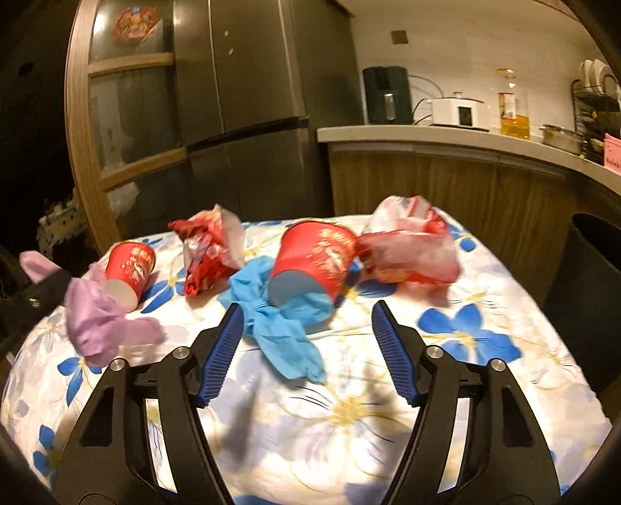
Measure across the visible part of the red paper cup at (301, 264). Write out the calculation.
Physical size ≈ 5.9 cm
Endpoints: (277, 257), (345, 277)
Size in pixels = √((345 - 277)² + (277 - 257)²) = 71 px
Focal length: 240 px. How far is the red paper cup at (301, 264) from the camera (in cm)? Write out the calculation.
Depth = focal length · physical size / size in pixels = 240 · 5.9 / 71 = 19.9 cm
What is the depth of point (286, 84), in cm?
63.0
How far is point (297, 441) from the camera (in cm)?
10.2
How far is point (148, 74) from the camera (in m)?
0.778
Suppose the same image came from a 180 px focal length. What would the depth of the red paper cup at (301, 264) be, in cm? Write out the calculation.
Depth = focal length · physical size / size in pixels = 180 · 5.9 / 71 = 15.0 cm
